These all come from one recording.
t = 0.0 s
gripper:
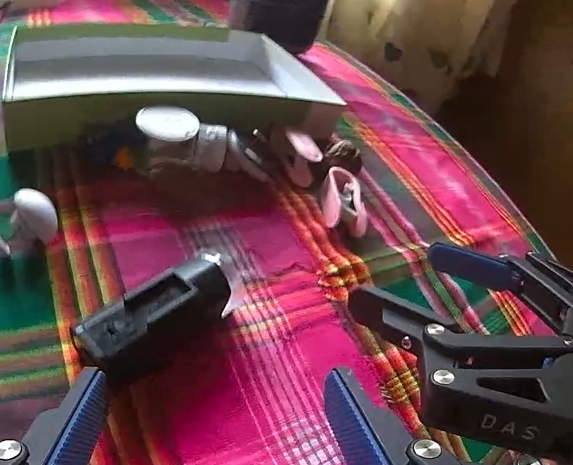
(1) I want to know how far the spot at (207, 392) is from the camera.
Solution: about 13.1 centimetres
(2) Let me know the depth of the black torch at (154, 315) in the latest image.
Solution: about 12.1 centimetres
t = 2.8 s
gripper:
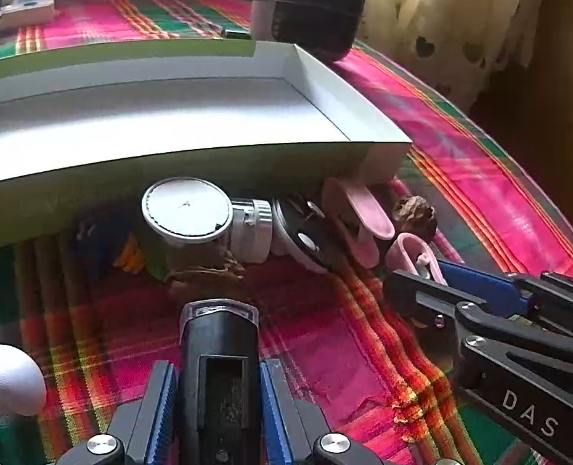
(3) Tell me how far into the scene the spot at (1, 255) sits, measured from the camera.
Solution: about 12.8 centimetres
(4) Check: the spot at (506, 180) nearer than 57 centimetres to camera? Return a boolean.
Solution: true
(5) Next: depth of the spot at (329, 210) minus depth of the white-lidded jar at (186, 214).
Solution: about 6.7 centimetres
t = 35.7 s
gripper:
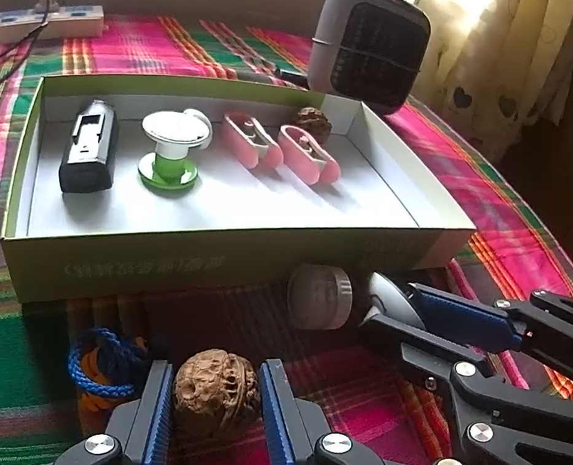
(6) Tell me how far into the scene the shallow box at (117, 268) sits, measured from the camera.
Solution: about 12.6 centimetres
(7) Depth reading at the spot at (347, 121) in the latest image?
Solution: about 30.9 centimetres
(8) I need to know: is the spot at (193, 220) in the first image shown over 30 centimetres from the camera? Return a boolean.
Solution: false
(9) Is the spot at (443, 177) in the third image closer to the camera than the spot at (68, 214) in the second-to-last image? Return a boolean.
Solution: false
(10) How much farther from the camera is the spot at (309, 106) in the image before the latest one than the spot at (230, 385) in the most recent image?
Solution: 19.0 centimetres
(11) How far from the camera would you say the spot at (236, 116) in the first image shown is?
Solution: about 24.3 centimetres
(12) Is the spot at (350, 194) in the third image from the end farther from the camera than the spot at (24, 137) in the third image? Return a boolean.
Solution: true
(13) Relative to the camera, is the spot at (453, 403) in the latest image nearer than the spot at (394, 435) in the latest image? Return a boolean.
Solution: true
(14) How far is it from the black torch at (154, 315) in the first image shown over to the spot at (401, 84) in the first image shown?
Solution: about 97.1 centimetres
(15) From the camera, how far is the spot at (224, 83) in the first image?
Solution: about 31.8 centimetres
